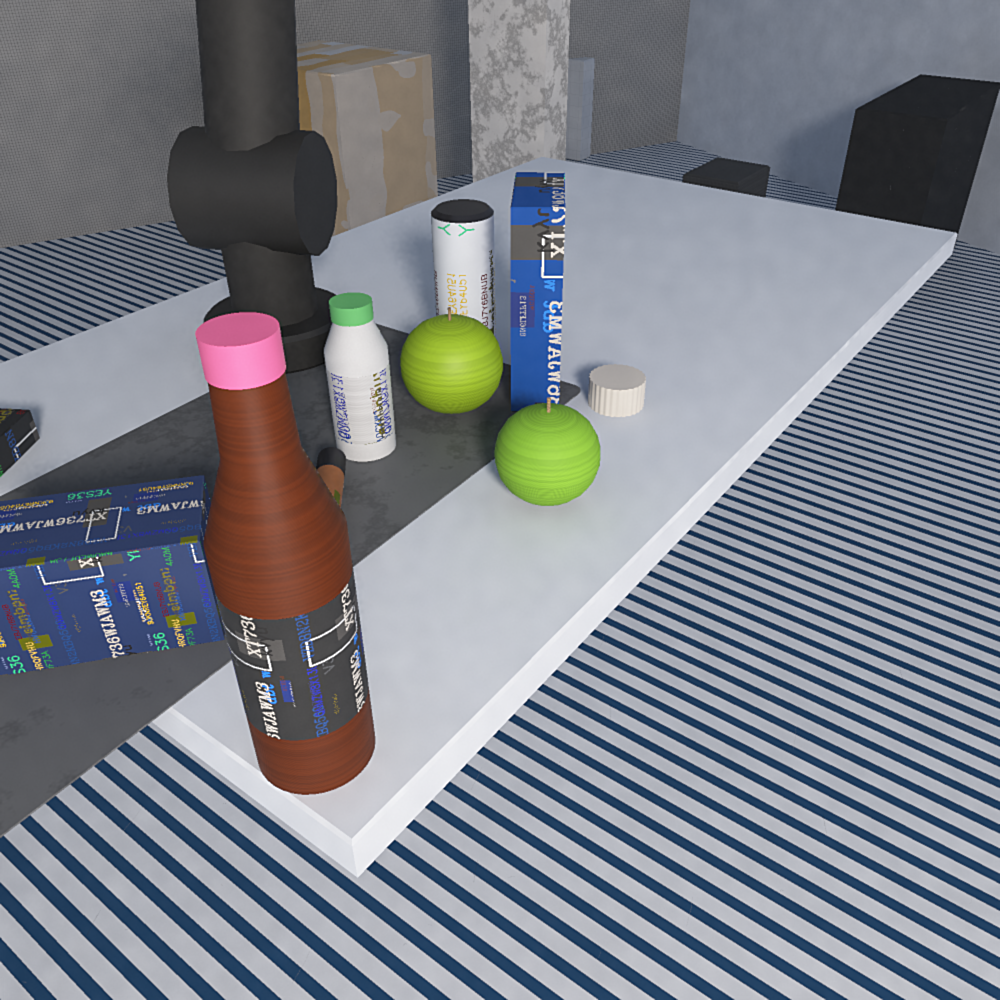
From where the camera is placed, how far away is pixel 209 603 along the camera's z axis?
20.01 inches

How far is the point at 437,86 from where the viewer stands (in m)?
3.295

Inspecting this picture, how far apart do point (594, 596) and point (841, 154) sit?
312.1cm

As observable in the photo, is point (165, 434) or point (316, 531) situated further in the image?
point (165, 434)

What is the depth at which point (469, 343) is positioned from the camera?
2.277ft

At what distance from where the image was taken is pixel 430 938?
1017 millimetres

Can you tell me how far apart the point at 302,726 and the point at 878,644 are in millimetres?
1195

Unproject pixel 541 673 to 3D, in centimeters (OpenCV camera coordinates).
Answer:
(2.4, 10.1, 52.7)

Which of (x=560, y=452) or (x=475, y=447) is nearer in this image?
(x=560, y=452)

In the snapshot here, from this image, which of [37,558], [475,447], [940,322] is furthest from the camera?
[940,322]

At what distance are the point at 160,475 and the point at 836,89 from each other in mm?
3147

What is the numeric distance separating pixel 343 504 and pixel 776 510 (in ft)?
3.994

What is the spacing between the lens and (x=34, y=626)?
490 millimetres

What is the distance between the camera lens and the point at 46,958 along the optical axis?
100.3cm

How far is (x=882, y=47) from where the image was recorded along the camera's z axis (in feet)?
9.551

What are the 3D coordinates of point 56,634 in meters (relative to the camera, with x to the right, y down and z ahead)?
(-0.244, 0.074, 0.496)

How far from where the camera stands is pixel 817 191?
330.0cm
